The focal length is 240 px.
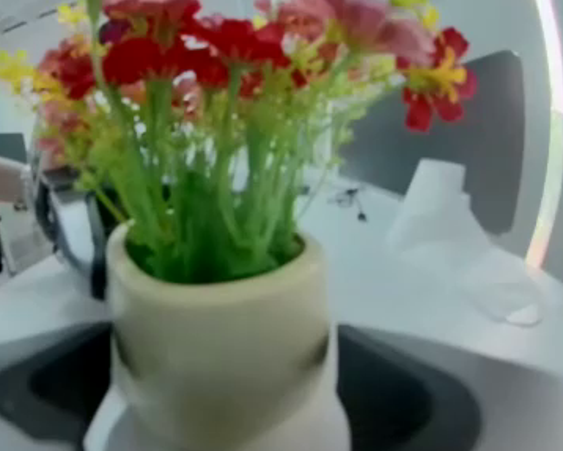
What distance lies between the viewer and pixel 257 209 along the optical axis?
2.81 inches

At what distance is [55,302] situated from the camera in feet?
0.564

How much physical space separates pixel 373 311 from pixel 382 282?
2.06 inches

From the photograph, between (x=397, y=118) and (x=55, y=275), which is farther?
(x=397, y=118)

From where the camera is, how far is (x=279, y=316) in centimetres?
5.9

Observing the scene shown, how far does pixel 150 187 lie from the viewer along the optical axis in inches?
2.36

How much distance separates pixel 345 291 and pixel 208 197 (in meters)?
0.201

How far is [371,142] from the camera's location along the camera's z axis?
66.5 cm

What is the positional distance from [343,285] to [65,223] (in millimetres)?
240

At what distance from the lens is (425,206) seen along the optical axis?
0.303 m

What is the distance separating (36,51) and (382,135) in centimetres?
436.7

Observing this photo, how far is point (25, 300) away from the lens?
159 millimetres

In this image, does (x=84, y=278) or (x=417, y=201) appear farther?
(x=417, y=201)

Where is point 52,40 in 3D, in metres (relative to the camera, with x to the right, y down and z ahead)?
(-2.929, -2.637, 1.708)

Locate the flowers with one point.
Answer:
(225, 55)

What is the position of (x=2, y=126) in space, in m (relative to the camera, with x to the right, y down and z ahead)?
(-3.803, -1.440, 1.683)

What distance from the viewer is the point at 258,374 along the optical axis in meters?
0.059

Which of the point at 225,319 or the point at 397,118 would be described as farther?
the point at 397,118
